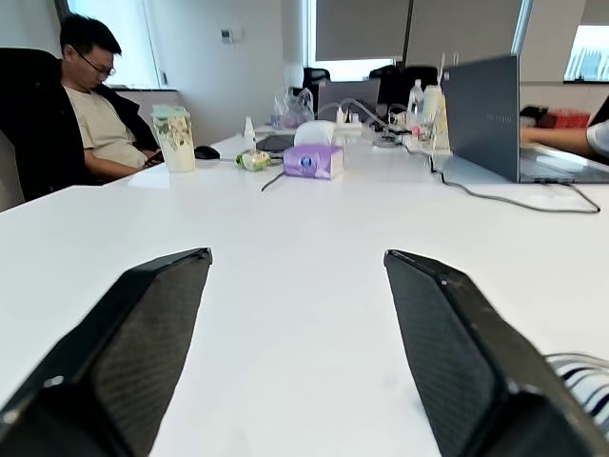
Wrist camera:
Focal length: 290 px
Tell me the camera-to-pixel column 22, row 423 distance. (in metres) Around 0.041 m
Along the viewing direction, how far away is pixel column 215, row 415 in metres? Around 0.183 m
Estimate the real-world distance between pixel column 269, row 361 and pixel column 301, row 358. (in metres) Around 0.024 m
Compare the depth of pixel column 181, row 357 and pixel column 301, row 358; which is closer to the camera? Pixel column 181, row 357
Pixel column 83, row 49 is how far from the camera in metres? Around 1.007 m
